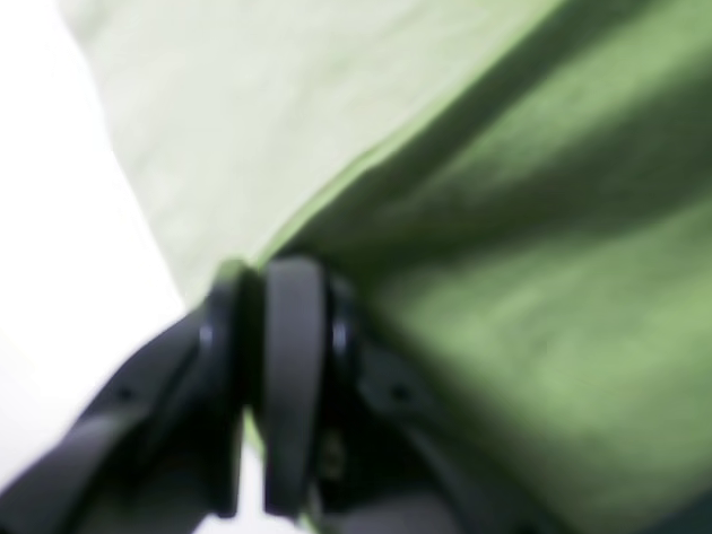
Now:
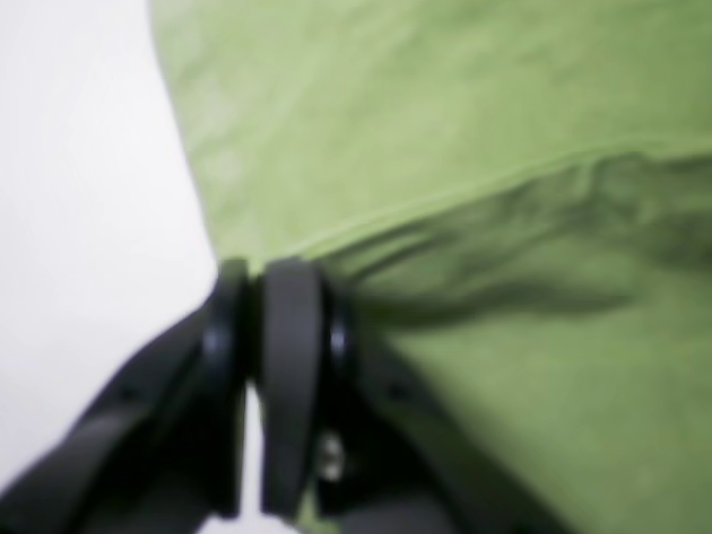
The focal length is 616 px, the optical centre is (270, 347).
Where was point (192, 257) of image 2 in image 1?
[162, 311]
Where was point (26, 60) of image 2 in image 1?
[16, 180]
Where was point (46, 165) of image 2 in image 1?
[39, 261]
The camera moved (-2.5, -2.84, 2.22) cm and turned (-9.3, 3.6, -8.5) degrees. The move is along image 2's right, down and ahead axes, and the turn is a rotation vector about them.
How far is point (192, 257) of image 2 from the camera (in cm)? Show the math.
Same point in image 1: (162, 311)
Lens distortion: small
With the camera's turn undone = (162, 311) rotated by (9.3, -3.6, 8.5) degrees = (133, 189)
Parallax in y = 189 - 257 = -68 px
Pixels from centre = 189 - 347 = -158 px
Depth = (focal length * move down - pixels from centre * move ahead) / parallax = (616 * (-2.84) - (-158) * 2.22) / (-68) = (-1749.44 - (-350.76)) / (-68) = -1398.68 / (-68) = 20.6 cm
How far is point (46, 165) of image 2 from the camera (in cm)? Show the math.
Same point in image 1: (39, 261)
Lens distortion: small
With the camera's turn undone = (39, 261) rotated by (9.3, -3.6, 8.5) degrees = (7, 113)
Parallax in y = 113 - 165 = -52 px
Pixels from centre = 113 - 347 = -234 px
Depth = (focal length * move down - pixels from centre * move ahead) / parallax = (616 * (-2.84) - (-234) * 2.22) / (-52) = (-1749.44 - (-519.48)) / (-52) = -1229.96 / (-52) = 23.7 cm
